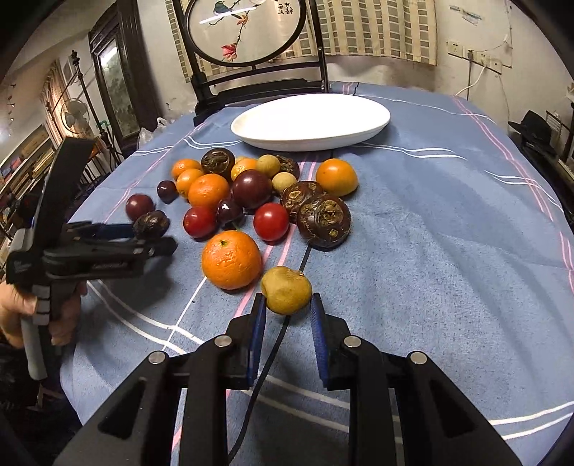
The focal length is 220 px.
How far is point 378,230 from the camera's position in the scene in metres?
0.17

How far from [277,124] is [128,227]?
29.5 cm

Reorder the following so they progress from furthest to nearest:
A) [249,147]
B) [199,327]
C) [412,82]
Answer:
[412,82] > [249,147] > [199,327]

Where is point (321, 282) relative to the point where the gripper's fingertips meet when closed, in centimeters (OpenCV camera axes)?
(2.2, -1.0, 2.2)

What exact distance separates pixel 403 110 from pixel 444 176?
26.7 centimetres

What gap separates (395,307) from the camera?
0.417ft

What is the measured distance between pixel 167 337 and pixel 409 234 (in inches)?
7.99

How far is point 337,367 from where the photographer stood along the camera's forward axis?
0.07 metres

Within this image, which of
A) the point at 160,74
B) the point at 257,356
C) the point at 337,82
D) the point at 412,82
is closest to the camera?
the point at 257,356

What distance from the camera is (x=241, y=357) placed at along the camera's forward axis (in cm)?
7.2

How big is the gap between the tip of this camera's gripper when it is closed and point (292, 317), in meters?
0.01

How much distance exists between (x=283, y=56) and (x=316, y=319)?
114.3cm

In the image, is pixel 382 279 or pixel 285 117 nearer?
pixel 382 279

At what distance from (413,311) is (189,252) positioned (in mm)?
190

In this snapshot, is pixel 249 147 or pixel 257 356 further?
pixel 249 147

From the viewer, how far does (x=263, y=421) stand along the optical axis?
94 millimetres

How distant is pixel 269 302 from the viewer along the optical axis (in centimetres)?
11.8

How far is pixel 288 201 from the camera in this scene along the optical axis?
0.19 metres

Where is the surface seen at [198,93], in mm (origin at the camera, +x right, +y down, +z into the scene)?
(-249, -417, 471)

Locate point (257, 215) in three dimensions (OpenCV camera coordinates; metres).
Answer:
(-0.026, -0.023, 0.179)

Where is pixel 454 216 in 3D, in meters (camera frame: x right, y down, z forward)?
(0.159, -0.026, 0.167)

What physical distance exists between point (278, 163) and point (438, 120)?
1.222 ft

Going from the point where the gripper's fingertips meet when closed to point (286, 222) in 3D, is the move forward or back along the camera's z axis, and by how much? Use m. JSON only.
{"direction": "forward", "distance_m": 0.047}

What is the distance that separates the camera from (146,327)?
5.70 inches

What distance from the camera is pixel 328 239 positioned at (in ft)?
0.53

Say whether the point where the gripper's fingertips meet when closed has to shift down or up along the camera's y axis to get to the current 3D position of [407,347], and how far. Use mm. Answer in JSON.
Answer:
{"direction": "down", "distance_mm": 26}

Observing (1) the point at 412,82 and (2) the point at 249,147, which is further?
(1) the point at 412,82
